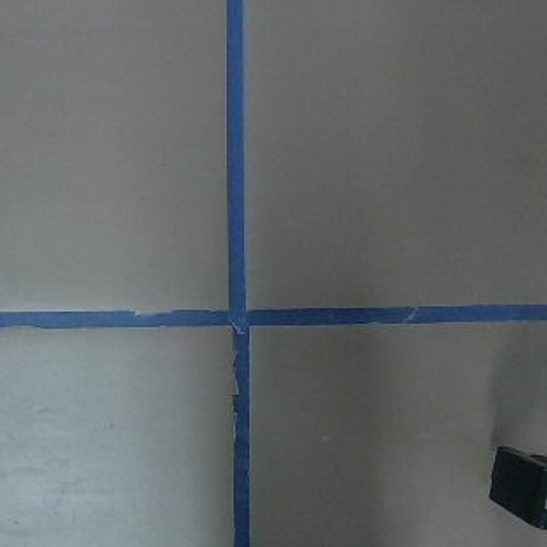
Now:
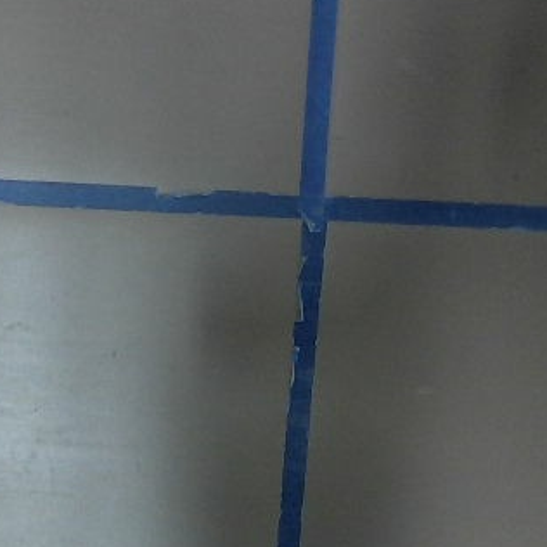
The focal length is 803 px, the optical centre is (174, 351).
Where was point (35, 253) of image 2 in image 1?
[55, 360]
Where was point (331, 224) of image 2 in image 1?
[251, 328]
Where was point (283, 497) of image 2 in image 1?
[236, 520]
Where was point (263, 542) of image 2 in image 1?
out of view
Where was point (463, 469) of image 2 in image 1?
[359, 491]
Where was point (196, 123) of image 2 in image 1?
[157, 269]
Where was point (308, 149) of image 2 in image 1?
[232, 281]
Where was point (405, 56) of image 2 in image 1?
[289, 218]
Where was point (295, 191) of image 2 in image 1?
[226, 307]
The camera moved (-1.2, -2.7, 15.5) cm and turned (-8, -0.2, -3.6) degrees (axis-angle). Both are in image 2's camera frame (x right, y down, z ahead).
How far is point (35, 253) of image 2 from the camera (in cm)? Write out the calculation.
Same point in image 1: (55, 360)
Lens distortion: small
Without the rotation = (55, 360) rotated by (8, 0.2, 3.6) degrees = (60, 240)
Shift in x = 60 − 35 = 25 px
Pixels from centre = 60 − 174 = -114 px
Depth = (focal length × move right − pixels from centre × move ahead) / shift = (803 × (-1.2) − (-114) × 15.5) / 25 = (-963.6 − (-1767)) / 25 = 803.4 / 25 = 32.1 cm
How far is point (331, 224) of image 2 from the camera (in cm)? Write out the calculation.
Same point in image 1: (251, 328)
Lens distortion: small
Without the rotation = (251, 328) rotated by (8, 0.2, 3.6) degrees = (260, 220)
Shift in x = 260 − 331 = -71 px
Pixels from centre = 260 − 174 = 86 px
Depth = (focal length × move right − pixels from centre × move ahead) / shift = (803 × (-1.2) − 86 × 15.5) / (-71) = (-963.6 − 1333) / (-71) = -2296.6 / (-71) = 32.3 cm
